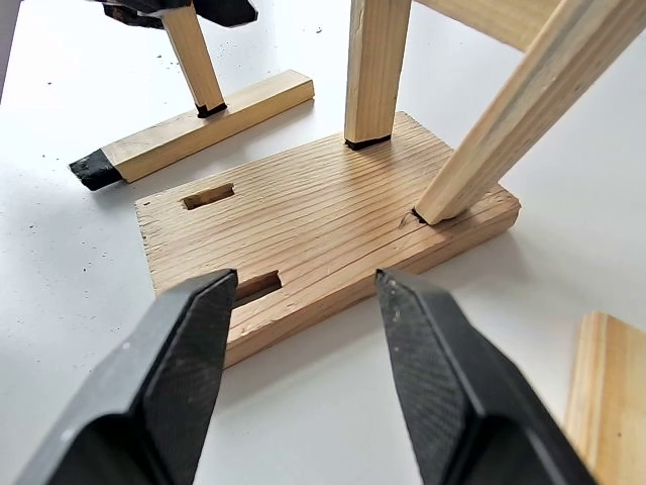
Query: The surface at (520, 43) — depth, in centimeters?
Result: 12.6 cm
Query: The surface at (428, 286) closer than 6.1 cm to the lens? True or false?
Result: false
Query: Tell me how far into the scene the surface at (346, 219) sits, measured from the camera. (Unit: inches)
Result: 7.6 in
